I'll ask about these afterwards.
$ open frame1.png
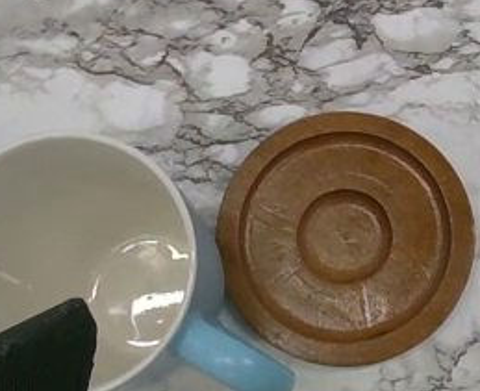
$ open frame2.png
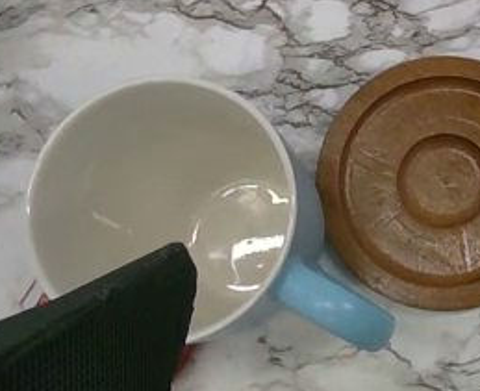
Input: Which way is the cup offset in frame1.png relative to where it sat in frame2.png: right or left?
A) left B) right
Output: A
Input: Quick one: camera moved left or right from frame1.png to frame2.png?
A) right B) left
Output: B
